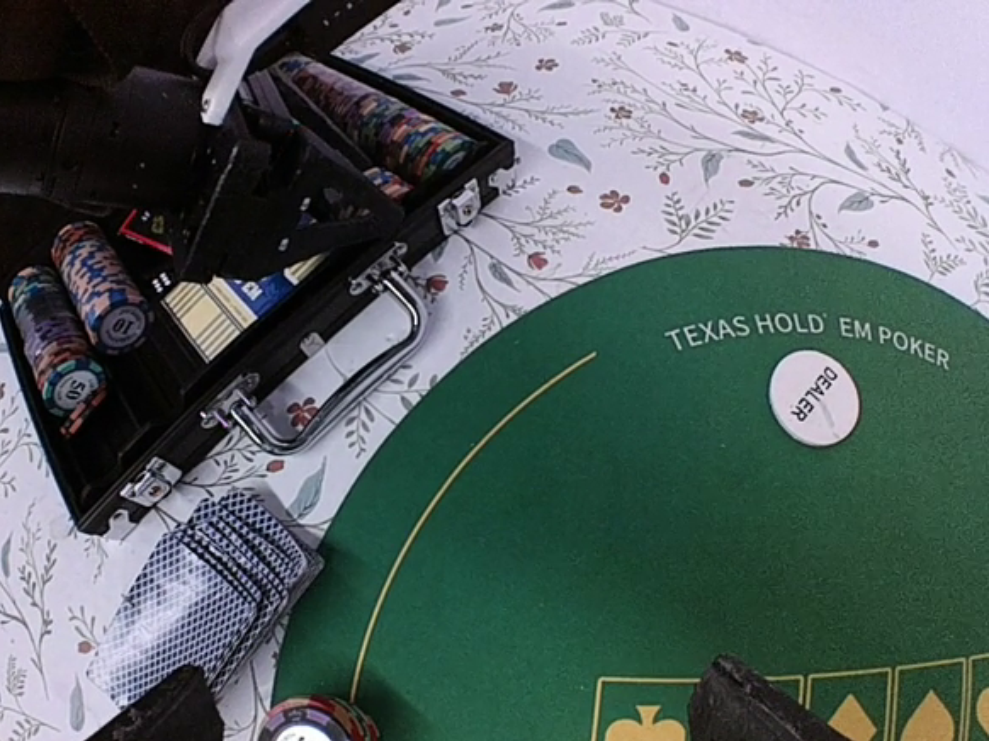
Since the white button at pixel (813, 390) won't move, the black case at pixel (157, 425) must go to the right in the image to meet it.
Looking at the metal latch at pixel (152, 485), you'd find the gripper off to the right in this shot.
